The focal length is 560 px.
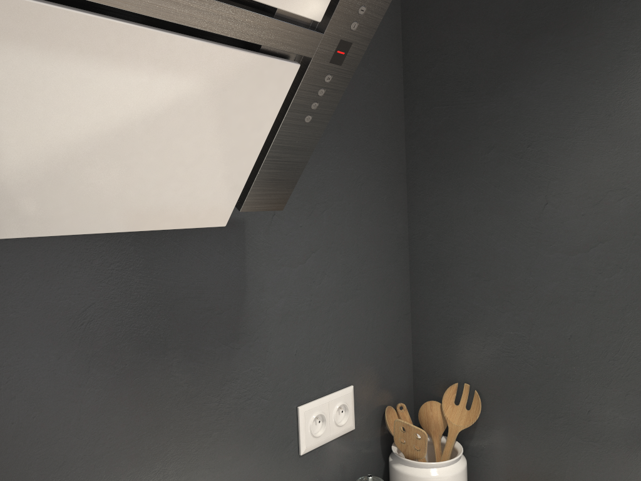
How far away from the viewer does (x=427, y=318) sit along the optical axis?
46.3 inches

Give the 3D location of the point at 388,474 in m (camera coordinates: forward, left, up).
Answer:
(1.14, -0.14, -0.48)

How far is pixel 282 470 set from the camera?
923 mm

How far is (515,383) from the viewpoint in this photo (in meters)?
1.05

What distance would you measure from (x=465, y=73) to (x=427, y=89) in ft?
0.28

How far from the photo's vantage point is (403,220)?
1180mm

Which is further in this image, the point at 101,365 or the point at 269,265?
the point at 269,265

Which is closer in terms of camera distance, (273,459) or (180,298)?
(180,298)

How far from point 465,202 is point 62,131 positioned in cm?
79

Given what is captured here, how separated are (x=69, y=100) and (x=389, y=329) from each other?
808mm

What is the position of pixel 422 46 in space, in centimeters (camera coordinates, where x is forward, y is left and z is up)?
(114, -21, 40)

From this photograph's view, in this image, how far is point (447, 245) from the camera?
1131 mm

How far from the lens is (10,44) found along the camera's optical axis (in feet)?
1.42

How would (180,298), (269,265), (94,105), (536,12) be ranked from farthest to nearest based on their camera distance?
(536,12), (269,265), (180,298), (94,105)

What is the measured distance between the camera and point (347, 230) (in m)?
1.05

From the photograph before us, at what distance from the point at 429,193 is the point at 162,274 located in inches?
24.0

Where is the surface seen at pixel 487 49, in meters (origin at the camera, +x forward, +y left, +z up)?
(1.05, -0.32, 0.36)

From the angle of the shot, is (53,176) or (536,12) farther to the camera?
(536,12)

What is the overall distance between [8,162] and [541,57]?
864mm

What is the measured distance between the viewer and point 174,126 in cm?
59

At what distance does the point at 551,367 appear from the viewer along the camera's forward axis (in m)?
1.00

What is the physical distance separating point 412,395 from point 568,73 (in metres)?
0.71

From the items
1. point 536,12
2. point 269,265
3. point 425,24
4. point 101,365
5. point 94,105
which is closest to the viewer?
point 94,105
